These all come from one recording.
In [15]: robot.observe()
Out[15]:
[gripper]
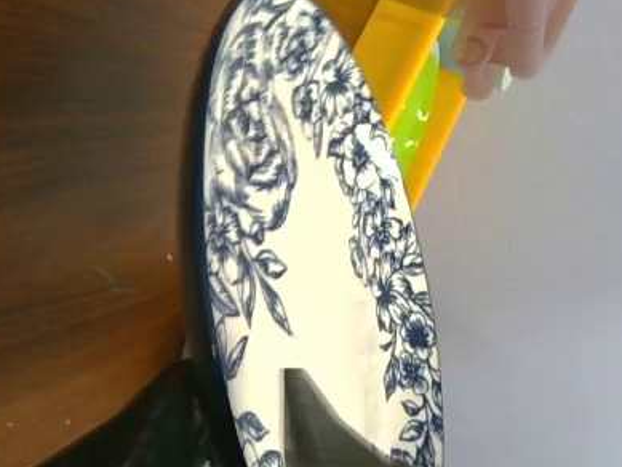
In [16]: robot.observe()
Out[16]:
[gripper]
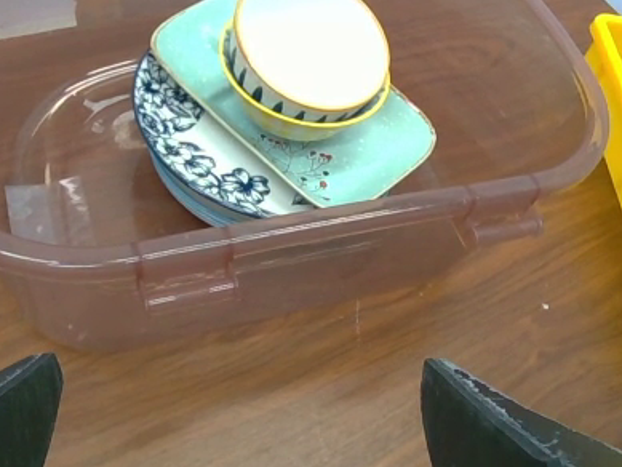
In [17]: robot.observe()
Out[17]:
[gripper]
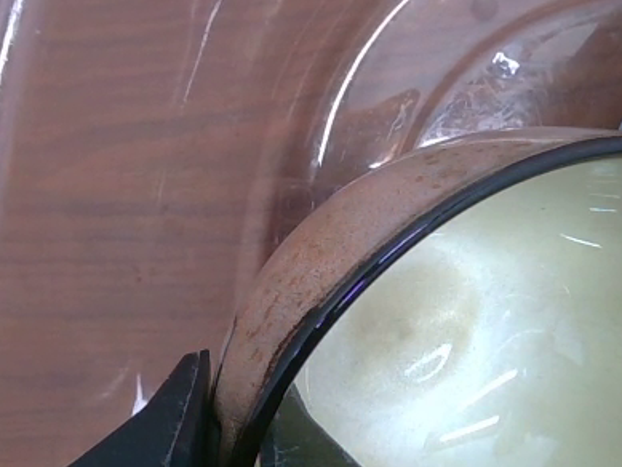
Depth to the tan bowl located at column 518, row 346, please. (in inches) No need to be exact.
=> ~6 inches
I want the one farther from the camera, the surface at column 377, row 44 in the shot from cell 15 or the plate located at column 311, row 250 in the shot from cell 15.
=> the surface at column 377, row 44 in the shot from cell 15
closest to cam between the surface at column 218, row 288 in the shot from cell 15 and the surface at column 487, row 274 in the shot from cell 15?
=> the surface at column 218, row 288 in the shot from cell 15
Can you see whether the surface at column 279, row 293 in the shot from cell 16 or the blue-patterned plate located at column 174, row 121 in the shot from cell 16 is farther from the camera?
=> the blue-patterned plate located at column 174, row 121 in the shot from cell 16
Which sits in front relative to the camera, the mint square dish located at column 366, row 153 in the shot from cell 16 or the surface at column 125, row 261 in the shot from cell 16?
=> the surface at column 125, row 261 in the shot from cell 16
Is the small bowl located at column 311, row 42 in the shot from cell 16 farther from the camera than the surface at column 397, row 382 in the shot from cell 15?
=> yes
